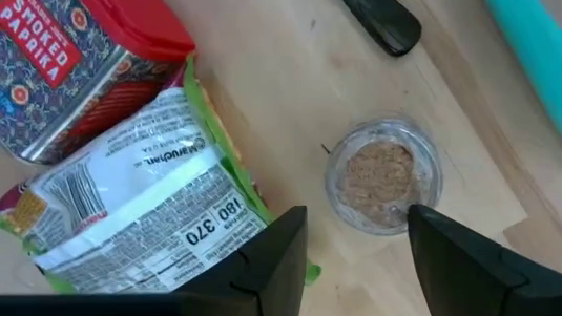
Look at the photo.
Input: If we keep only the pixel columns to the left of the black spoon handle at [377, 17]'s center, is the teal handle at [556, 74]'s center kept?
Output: no
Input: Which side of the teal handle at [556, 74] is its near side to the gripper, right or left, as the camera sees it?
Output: left
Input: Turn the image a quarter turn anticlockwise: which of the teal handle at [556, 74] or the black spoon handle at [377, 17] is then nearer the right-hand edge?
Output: the teal handle
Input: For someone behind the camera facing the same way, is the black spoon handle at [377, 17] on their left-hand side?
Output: no
